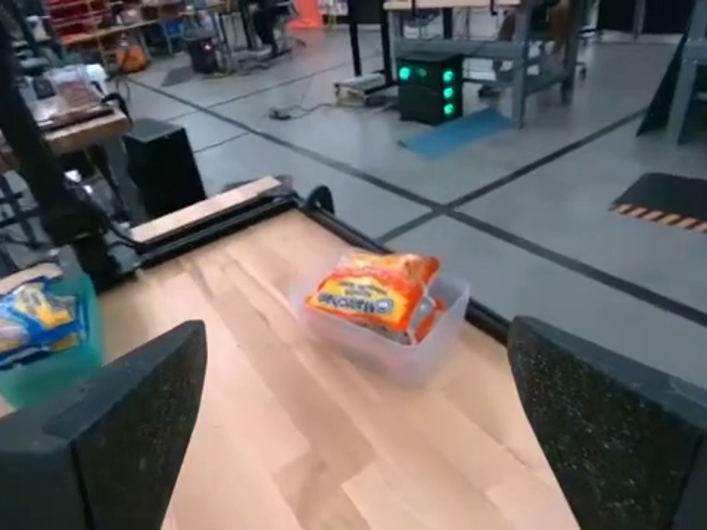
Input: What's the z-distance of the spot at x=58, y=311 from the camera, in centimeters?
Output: about 55.1 centimeters
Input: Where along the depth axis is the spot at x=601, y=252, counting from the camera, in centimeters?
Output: about 217.7 centimeters
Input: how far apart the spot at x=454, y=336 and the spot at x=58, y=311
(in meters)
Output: about 0.473 meters
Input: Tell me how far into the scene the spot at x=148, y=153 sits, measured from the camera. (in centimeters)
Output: about 245.8 centimeters
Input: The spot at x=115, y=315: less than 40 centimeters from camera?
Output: no
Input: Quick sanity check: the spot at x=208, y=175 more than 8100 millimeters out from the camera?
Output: no
